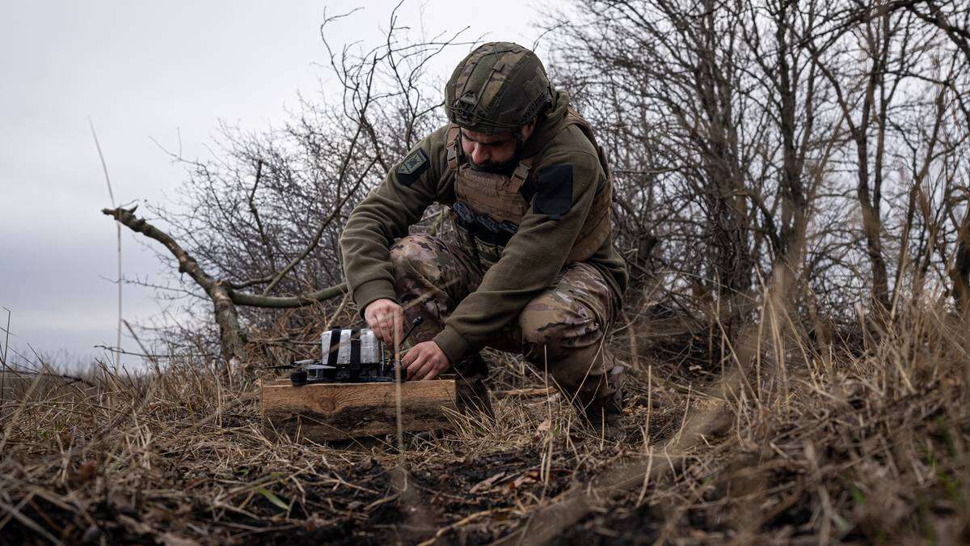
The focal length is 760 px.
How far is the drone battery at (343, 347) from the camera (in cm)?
321.3
